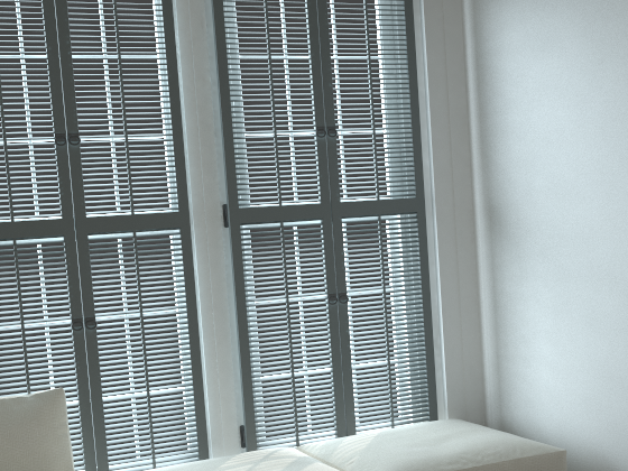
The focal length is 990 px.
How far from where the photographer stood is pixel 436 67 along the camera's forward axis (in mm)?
4263

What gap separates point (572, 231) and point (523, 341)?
0.57 metres

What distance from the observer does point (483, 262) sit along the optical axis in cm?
425

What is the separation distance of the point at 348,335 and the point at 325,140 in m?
0.80

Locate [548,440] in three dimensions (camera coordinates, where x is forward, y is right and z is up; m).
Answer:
(3.87, 0.93, -0.81)

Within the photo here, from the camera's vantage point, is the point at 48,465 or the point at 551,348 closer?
the point at 48,465

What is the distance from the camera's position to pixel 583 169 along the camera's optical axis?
3.59 meters

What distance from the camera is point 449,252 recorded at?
4269mm

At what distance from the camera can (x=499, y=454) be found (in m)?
3.50

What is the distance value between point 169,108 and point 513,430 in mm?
1911

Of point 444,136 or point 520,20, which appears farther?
point 444,136

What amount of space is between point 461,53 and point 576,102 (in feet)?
2.68

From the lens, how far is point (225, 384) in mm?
3912

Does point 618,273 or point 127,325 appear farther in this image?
point 127,325

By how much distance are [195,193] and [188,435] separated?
938 millimetres

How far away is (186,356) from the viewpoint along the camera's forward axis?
12.8 feet

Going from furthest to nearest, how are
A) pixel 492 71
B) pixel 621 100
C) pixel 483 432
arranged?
1. pixel 492 71
2. pixel 483 432
3. pixel 621 100

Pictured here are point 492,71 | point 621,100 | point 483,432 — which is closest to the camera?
point 621,100

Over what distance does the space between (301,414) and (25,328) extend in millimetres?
1133

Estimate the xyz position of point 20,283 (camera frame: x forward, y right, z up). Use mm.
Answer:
(3581, -1052, -173)

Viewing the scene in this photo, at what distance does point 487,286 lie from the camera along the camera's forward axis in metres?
4.23

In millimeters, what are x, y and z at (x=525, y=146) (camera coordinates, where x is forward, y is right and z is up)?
(3919, 828, 347)

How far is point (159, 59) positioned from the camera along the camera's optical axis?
12.7 feet
